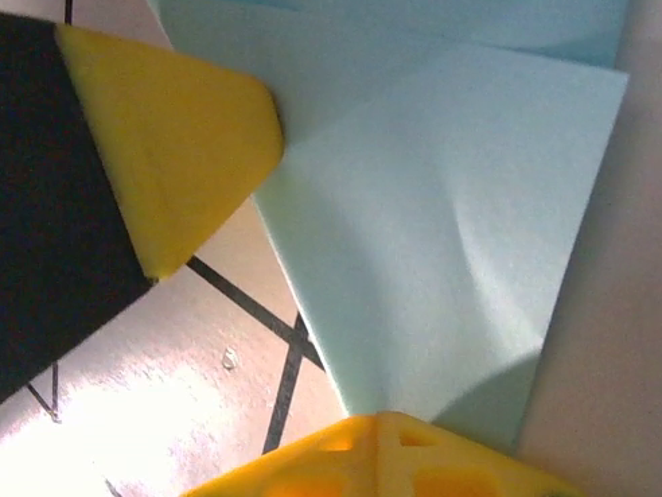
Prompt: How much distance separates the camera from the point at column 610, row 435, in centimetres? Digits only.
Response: 7.2

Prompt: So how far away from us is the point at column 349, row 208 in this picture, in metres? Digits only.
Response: 0.095

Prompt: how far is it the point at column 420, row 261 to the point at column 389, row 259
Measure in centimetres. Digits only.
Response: 0.6

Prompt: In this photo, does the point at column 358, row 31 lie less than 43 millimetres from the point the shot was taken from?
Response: no

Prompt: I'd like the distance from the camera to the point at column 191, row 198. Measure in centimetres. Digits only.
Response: 7.9

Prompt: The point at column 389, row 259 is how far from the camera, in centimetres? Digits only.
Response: 9.1

